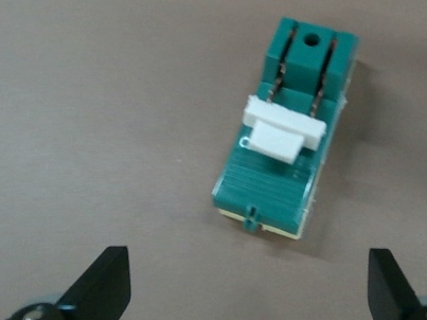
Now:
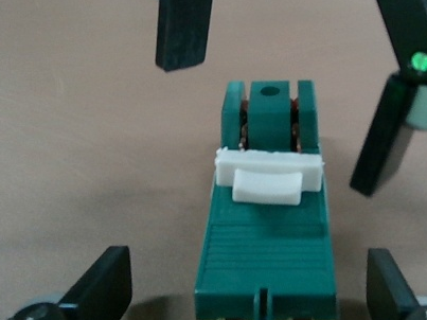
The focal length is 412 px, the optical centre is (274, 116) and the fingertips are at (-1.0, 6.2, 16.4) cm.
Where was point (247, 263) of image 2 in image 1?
[248, 186]
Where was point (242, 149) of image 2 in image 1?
[268, 100]
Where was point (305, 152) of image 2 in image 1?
[320, 108]
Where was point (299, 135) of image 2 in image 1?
[323, 87]
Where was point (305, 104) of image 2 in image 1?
[335, 64]
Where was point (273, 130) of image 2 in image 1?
[304, 76]
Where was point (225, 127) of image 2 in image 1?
[265, 68]
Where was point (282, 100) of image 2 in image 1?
[318, 54]
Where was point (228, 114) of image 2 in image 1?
[269, 58]
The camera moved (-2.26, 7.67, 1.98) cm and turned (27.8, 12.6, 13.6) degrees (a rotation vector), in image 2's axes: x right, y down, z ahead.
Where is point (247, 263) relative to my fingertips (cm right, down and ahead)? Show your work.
Match in image 1: (248, 186)
Lens distortion: small
With the camera's turn undone = (248, 186) rotated by (-27.8, -12.6, -13.6) degrees = (186, 458)
Parallax in y = 458 - 263 = 195 px
Pixels from centre = 458 - 116 = 342 px
Depth = (focal length × move down - pixels from centre × move ahead) / parallax = (412 × 7.67 - 342 × 1.98) / 195 = (3160.04 - 677.16) / 195 = 2482.88 / 195 = 12.7 cm
Right of the camera = (x - centre x) × depth / focal length = (247 - 274) × 12.7 / 412 = -0.8 cm
Down from the camera = (y - centre y) × depth / focal length = (263 - 116) × 12.7 / 412 = 4.5 cm
Offset = (right, down, depth) - fingertips = (-0.8, 4.5, 12.7) - (-1.0, 6.2, 16.4) = (0.2, -1.7, -3.7) cm
Is that point where the fingertips would close? no
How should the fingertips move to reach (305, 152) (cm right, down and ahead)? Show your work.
Match in image 1: (320, 108)
Lens distortion: small
With the camera's turn undone = (320, 108) rotated by (-27.8, -12.6, -13.6) degrees = (251, 321)
Parallax in y = 321 - 152 = 169 px
Pixels from centre = 321 - 116 = 205 px
Depth = (focal length × move down - pixels from centre × move ahead) / parallax = (412 × 7.67 - 205 × 1.98) / 169 = (3160.04 - 405.9) / 169 = 2754.14 / 169 = 16.3 cm
Right of the camera = (x - centre x) × depth / focal length = (305 - 274) × 16.3 / 412 = 1.2 cm
Down from the camera = (y - centre y) × depth / focal length = (152 - 116) × 16.3 / 412 = 1.4 cm
Offset = (right, down, depth) - fingertips = (1.2, 1.4, 16.3) - (-1.0, 6.2, 16.4) = (2.2, -4.8, -0.1) cm
Is that point where the fingertips would close? no
